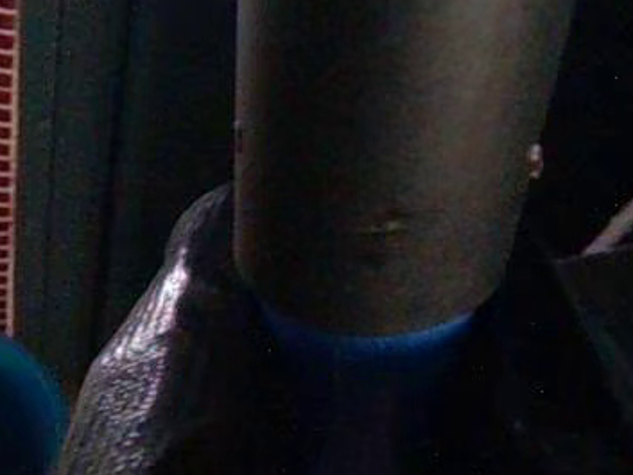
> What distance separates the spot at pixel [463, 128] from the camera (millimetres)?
55 mm
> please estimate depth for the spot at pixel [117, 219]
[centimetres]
82.4 cm
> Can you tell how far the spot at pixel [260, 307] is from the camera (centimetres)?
6.5 cm
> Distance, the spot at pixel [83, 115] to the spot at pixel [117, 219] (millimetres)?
148 mm
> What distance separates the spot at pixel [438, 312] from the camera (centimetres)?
6.3 cm
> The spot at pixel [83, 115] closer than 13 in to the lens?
No
